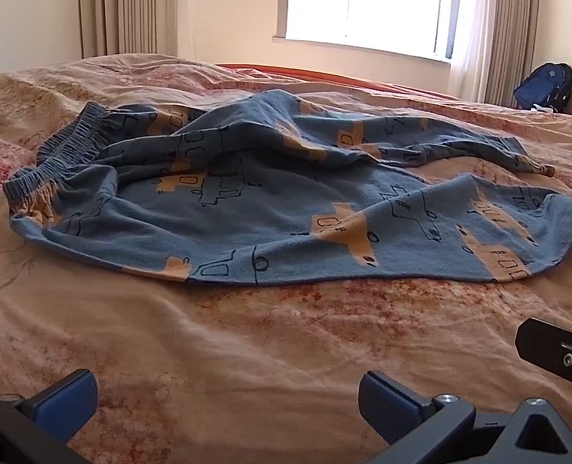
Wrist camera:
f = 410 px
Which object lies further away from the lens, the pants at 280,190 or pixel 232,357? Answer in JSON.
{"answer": "pants at 280,190"}

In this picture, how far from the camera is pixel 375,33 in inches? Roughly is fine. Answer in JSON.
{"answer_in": 127}

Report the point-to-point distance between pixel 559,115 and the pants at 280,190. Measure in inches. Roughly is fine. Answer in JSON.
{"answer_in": 34}

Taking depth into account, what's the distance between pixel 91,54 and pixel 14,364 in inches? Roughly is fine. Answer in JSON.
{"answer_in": 115}

